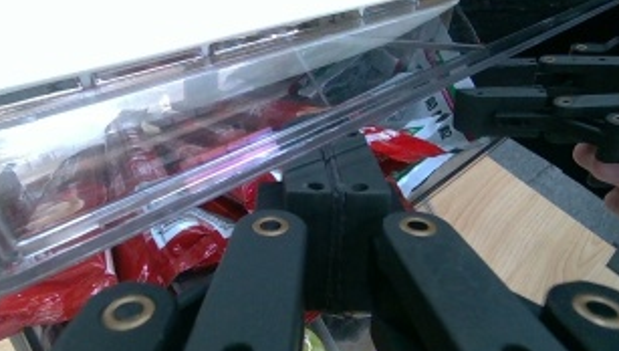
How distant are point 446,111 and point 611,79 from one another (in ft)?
0.265

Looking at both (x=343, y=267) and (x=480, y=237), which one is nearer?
(x=343, y=267)

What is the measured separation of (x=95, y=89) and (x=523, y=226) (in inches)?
19.26

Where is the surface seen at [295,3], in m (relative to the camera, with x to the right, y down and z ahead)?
(-0.007, -0.077, 0.195)

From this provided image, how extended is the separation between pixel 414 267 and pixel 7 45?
0.138 m

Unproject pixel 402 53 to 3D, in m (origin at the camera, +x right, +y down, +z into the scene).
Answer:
(0.051, -0.068, 0.243)

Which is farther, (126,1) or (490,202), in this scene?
(490,202)

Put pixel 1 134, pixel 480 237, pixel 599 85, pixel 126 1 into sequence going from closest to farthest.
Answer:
pixel 1 134, pixel 126 1, pixel 599 85, pixel 480 237

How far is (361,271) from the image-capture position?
0.093m

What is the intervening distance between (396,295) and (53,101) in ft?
0.377

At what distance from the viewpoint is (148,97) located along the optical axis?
145 mm

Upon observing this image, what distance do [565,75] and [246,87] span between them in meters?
0.171

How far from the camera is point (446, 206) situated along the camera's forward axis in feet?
1.638

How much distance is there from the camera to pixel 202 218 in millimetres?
103

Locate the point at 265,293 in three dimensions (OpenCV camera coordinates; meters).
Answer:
(-0.006, 0.016, 0.061)

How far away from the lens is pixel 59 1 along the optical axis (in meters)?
0.154

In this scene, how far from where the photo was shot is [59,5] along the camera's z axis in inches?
5.97

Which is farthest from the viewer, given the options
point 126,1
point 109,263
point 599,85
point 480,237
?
point 480,237

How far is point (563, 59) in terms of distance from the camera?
0.765ft

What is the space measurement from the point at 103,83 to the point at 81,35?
20 millimetres

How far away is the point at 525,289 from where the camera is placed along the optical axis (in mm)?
443

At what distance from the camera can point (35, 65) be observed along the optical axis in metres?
0.127

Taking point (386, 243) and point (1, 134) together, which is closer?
point (386, 243)
